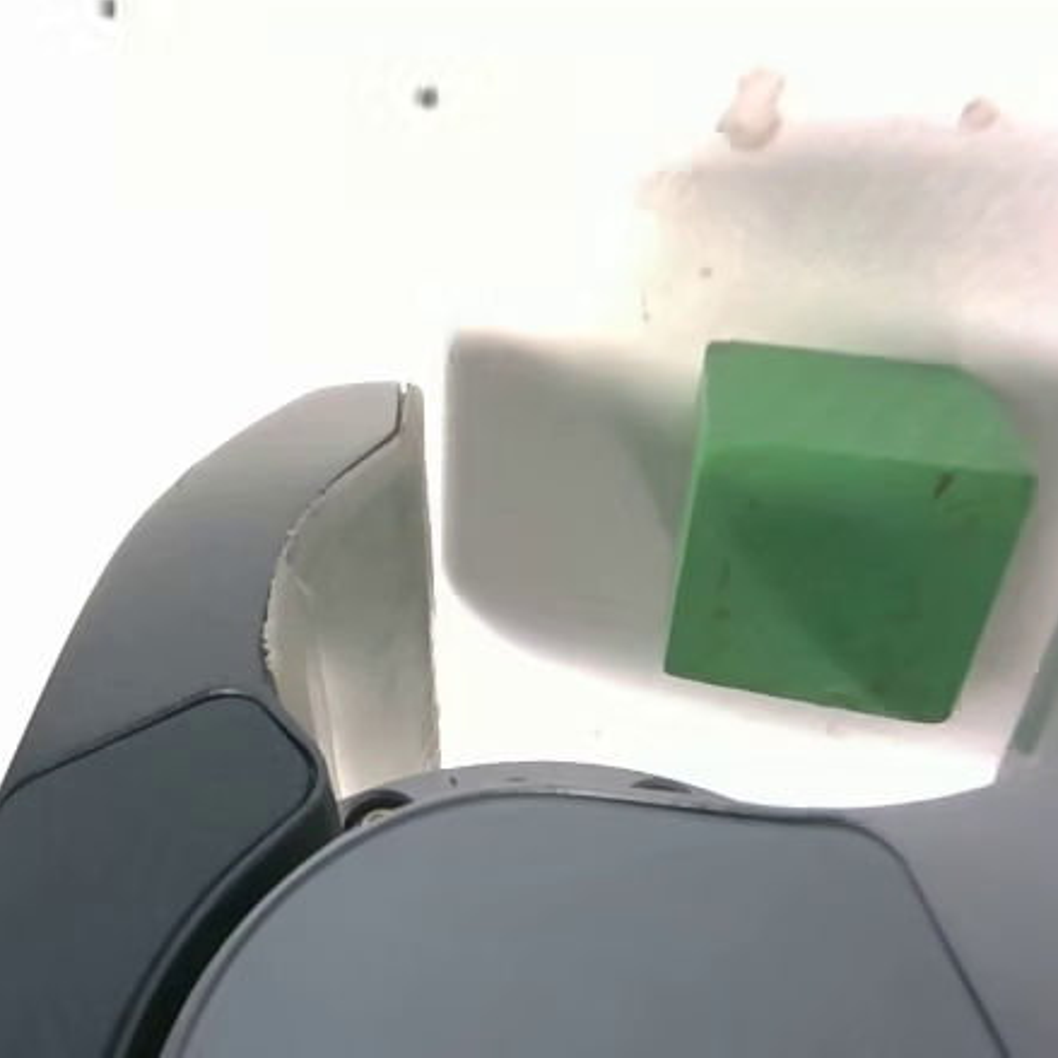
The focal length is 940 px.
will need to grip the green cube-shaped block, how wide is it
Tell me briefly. Best guess: 40 mm.
